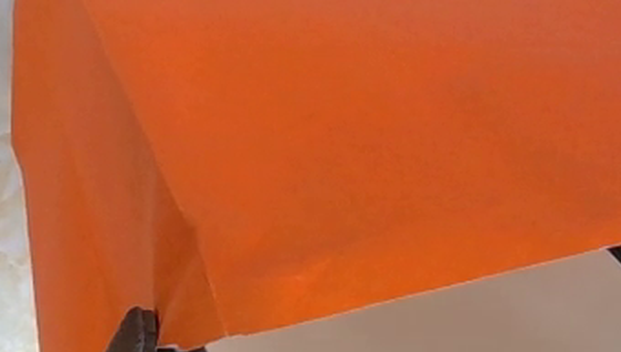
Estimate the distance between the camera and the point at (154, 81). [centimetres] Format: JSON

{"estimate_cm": 16.0}

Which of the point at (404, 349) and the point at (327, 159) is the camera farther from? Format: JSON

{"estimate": "point at (404, 349)"}

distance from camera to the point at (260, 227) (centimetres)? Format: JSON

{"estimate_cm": 12.9}

